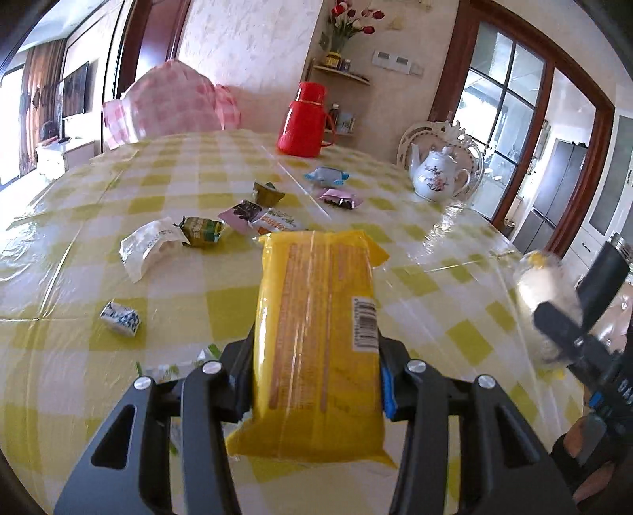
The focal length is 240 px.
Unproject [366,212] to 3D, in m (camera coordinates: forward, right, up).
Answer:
(0.444, 0.095, 0.091)

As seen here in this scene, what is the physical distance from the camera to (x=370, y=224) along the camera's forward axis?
16.09 inches

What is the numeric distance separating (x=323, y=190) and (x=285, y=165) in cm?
15.4

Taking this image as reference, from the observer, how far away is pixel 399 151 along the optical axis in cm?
131.9

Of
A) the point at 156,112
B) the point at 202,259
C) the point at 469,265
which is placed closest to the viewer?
the point at 202,259

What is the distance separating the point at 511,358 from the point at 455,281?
0.149 m

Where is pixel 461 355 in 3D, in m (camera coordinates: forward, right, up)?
(0.212, 0.155, -0.101)

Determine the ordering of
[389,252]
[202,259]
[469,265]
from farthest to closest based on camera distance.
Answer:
1. [469,265]
2. [389,252]
3. [202,259]

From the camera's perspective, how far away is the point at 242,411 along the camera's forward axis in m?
0.064

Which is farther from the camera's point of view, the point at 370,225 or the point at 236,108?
the point at 236,108

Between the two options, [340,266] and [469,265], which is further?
[469,265]

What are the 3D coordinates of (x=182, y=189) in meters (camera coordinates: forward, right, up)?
(0.361, -0.227, 0.121)

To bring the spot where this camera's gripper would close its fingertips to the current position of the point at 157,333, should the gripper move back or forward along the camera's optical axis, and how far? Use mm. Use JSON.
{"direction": "forward", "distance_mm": 27}

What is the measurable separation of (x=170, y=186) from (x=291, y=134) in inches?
16.30

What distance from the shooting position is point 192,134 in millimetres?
713

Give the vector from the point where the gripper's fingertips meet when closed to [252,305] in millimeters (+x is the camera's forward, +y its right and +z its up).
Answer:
(80, -56, -5)

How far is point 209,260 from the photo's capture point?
0.241 metres

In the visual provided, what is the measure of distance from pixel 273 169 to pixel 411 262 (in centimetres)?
36.7

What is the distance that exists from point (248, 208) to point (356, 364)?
0.878 feet

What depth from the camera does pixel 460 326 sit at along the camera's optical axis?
248 mm

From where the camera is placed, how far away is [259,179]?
45.8 centimetres

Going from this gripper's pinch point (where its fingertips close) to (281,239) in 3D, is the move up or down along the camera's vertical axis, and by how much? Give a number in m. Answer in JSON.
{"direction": "up", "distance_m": 0.044}

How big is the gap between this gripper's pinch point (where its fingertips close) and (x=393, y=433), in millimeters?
108

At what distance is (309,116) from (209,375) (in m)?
0.708

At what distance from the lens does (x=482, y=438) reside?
4.1cm

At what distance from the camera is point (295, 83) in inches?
40.97

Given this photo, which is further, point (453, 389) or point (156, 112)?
point (156, 112)
